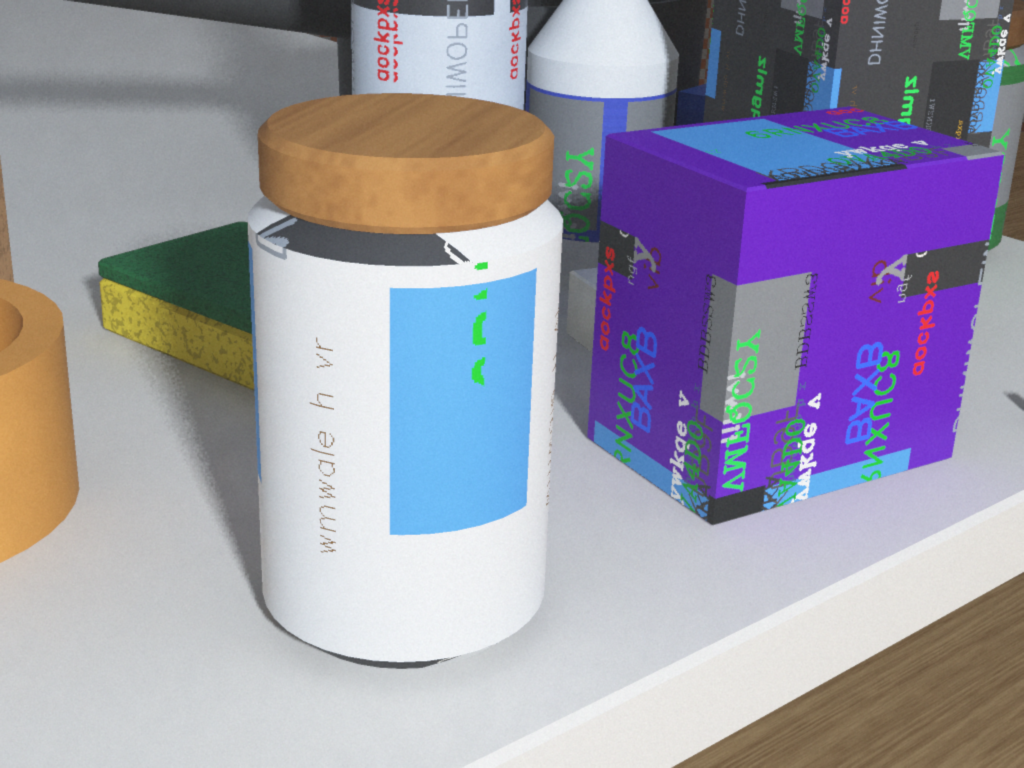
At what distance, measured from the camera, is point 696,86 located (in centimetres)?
63.8

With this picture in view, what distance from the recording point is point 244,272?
0.48 meters

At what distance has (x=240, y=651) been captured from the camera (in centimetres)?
32.4

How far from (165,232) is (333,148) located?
0.34m

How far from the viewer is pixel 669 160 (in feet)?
1.22

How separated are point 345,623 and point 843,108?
22.7 cm

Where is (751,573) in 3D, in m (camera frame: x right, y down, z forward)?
(0.060, 0.048, 0.363)

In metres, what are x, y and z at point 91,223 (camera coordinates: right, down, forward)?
(-0.178, -0.068, 0.609)

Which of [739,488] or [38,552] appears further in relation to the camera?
[739,488]

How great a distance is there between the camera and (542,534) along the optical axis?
0.33 metres

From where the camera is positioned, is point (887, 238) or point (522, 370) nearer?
point (522, 370)

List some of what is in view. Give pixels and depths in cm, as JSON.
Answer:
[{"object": "box", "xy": [785, 303], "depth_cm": 36.8}]

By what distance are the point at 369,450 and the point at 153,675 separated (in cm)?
7.4

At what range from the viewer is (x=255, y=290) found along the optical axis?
299mm

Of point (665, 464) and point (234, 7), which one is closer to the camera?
point (665, 464)

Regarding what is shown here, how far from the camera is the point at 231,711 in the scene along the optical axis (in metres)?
0.30

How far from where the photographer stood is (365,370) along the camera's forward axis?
286 millimetres

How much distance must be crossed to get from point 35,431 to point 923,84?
284mm
